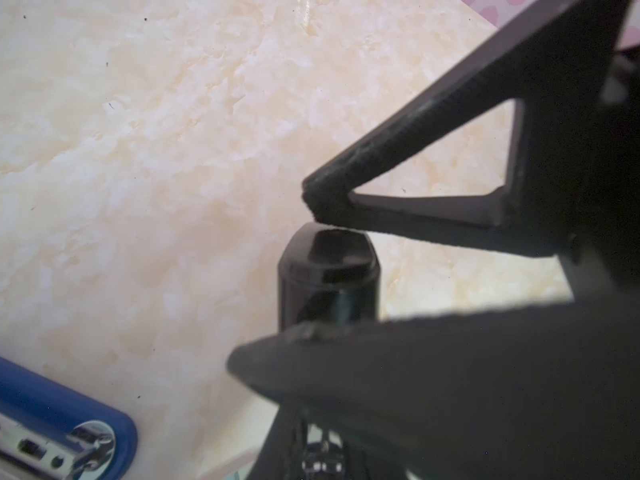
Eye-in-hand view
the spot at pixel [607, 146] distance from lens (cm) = 5.9
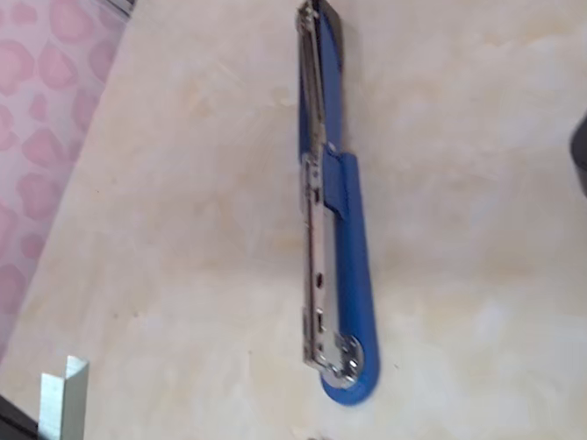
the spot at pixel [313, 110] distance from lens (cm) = 41.0
